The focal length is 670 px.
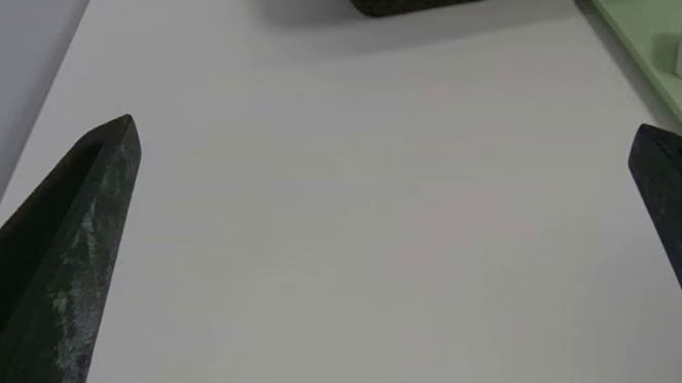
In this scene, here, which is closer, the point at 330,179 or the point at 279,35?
the point at 330,179

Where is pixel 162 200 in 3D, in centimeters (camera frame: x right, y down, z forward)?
(-11.1, 0.5, 41.2)

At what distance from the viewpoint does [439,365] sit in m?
0.304

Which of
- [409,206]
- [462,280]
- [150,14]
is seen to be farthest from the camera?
[150,14]

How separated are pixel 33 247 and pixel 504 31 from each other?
0.447 m

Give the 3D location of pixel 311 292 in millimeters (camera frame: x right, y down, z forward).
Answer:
(-15, 51, 344)

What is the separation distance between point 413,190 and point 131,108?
0.233m

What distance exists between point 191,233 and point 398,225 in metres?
0.120

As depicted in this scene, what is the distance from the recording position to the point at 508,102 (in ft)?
1.405

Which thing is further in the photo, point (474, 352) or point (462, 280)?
point (462, 280)

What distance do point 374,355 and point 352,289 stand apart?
41 mm

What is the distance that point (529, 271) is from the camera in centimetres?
33.1

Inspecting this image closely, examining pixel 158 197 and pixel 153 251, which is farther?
pixel 158 197

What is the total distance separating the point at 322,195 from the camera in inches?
15.44

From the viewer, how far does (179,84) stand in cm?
50.3

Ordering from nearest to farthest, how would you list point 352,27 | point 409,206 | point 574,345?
point 574,345 → point 409,206 → point 352,27

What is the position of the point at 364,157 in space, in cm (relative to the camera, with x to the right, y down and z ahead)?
(1.5, -2.1, 41.1)

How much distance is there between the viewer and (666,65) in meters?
0.425

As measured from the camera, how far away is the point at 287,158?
1.384 feet

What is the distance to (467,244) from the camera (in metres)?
0.349

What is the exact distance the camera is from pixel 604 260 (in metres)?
0.329

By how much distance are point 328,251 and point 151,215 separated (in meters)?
0.118

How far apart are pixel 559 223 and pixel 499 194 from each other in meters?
0.037
